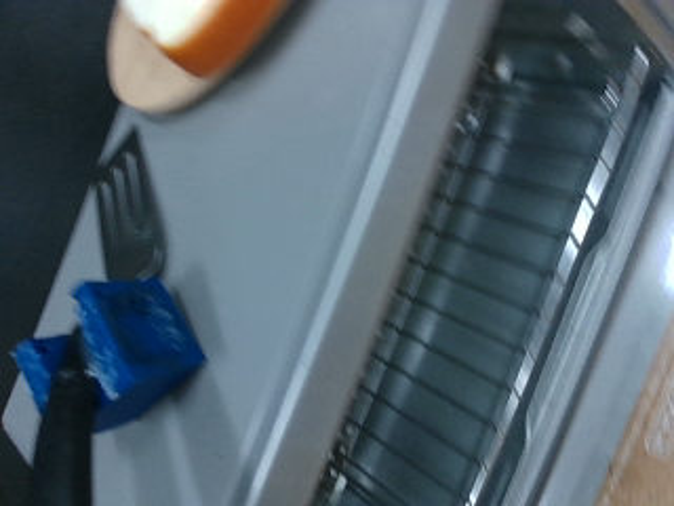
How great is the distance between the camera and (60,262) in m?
0.541

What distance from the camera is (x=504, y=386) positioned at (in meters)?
0.354

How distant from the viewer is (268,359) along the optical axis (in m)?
0.237

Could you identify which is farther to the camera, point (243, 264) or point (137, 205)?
point (137, 205)

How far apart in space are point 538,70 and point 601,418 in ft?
0.623

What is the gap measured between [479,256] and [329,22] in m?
0.185

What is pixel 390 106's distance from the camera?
22.7 centimetres

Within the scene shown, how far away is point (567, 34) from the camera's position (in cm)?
31.4

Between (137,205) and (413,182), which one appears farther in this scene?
(137,205)

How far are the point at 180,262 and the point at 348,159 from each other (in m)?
0.096

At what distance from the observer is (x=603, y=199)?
0.311 metres

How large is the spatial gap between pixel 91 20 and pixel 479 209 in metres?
0.299

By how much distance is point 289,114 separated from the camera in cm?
25.7

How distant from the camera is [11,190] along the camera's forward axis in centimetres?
48.7

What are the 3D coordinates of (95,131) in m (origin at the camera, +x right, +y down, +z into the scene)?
(-0.193, -0.092, 0.495)

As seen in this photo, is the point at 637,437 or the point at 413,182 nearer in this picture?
the point at 413,182

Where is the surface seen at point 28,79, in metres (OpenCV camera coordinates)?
(-0.223, -0.120, 0.453)

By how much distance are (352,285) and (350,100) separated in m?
0.069

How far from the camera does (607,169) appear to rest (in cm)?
30.7

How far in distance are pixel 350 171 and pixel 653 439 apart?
214 mm

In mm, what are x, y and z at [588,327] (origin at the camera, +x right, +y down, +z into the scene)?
(122, 39, 328)
